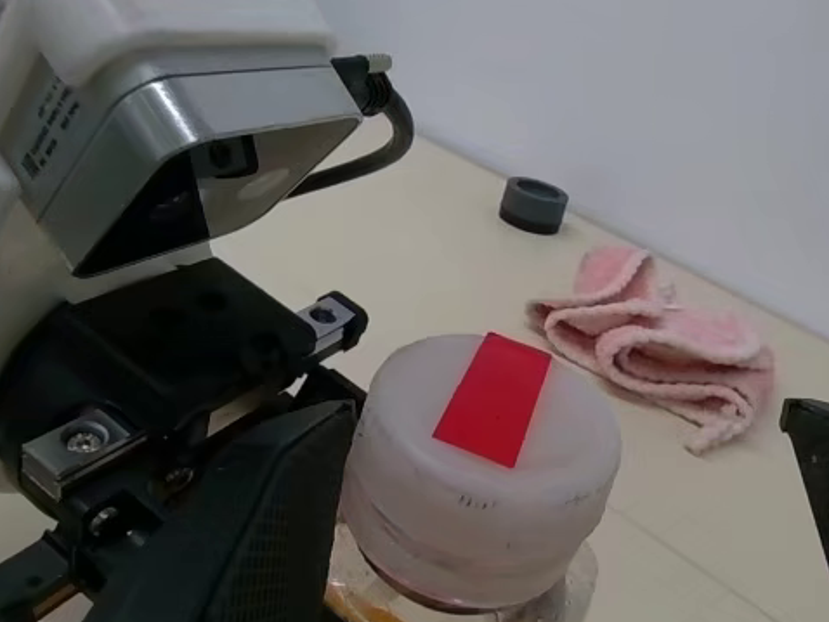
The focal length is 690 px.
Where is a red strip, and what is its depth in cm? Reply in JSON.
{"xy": [486, 446], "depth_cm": 9.5}
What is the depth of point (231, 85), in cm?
8.9
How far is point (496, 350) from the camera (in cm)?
11.4
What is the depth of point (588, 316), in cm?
47.2
